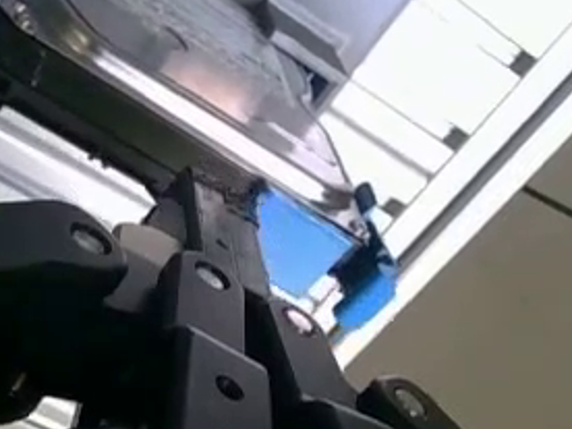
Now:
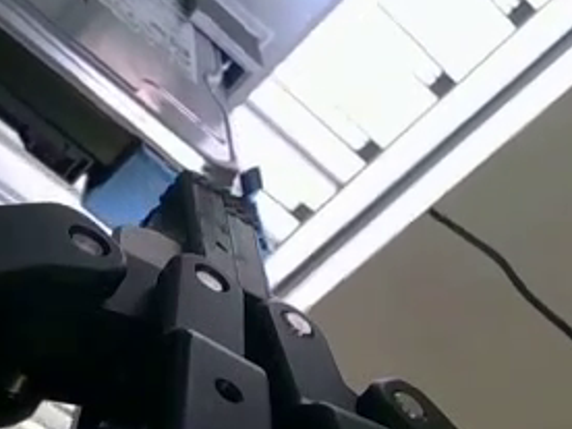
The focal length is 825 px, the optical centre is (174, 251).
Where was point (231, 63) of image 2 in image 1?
[313, 75]
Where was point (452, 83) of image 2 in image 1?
[533, 61]
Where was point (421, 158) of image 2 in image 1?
[508, 139]
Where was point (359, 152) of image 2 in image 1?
[445, 141]
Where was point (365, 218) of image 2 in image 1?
[458, 206]
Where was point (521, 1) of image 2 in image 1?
out of view
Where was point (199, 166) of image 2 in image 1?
[321, 194]
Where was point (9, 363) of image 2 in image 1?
on the gripper
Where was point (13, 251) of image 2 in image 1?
on the gripper
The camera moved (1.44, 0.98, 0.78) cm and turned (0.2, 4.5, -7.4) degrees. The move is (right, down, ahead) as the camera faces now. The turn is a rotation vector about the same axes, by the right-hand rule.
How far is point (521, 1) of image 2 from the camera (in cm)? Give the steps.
Match in image 1: out of view, so can't triangulate
Depth ≈ 31.3 cm
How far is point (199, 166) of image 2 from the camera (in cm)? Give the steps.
Match in image 1: (321, 194)
Lens distortion: small
With the camera's turn undone = (321, 194) rotated by (-0.2, -4.5, 7.4) degrees = (261, 213)
Parallax in x = 261 - 199 = 62 px
Pixels from centre = 261 - 174 = 87 px
Depth = (focal length × move right - pixels from centre × move ahead) / parallax = (825 × 1.44 - 87 × 0.78) / 62 = (1188 - 67.86) / 62 = 1120.14 / 62 = 18.1 cm
